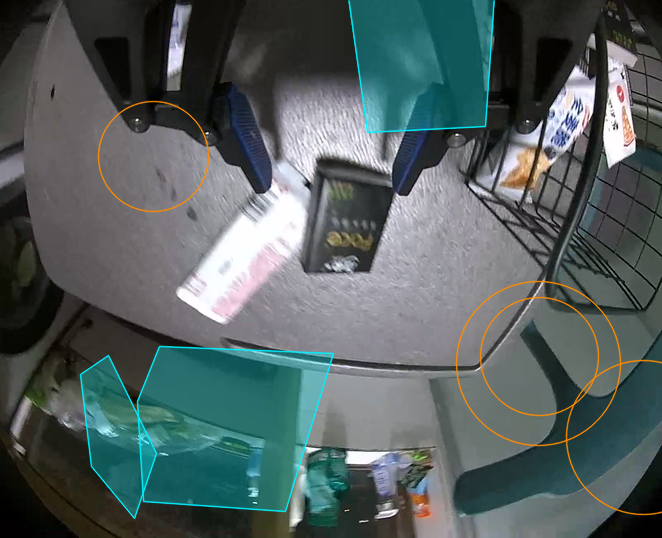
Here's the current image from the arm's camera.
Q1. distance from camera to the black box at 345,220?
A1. ~13.9 cm

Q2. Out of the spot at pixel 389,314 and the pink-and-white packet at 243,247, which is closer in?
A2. the pink-and-white packet at 243,247

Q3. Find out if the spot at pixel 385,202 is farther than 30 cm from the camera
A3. no

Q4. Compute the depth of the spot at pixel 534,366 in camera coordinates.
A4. ~48.3 cm

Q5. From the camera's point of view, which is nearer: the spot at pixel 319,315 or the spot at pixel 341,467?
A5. the spot at pixel 319,315

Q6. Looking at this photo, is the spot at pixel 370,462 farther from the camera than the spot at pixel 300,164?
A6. yes

